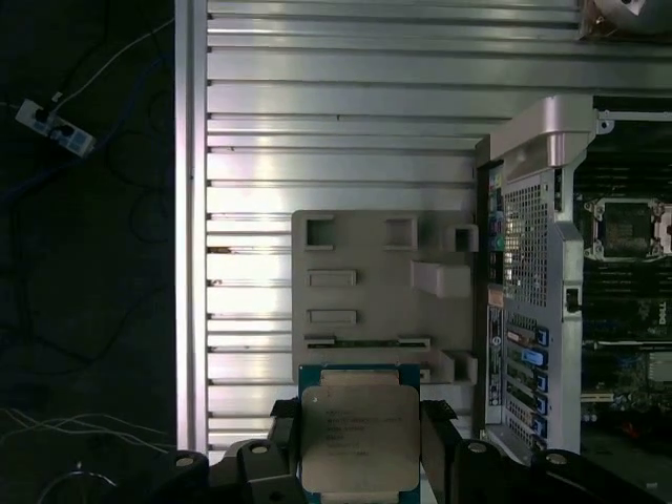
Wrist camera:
> Out of the cpu at column 357, row 438 and point column 382, row 80, which one is the farther away?
point column 382, row 80
> Could you check which is nearer to the camera, the grey holder plate at column 378, row 284 or point column 95, row 77?
the grey holder plate at column 378, row 284
> Need to know the nearer one: the socket at column 628, row 226 or point column 530, row 128.
point column 530, row 128
> Compute the norm of the vector from point column 562, row 160 to the grey holder plate at column 378, row 284.
9.3 inches
> Camera distance of point column 562, row 160?
13.4 inches
> Would you say point column 264, row 194 sits under 8.7 inches away from the camera?
no
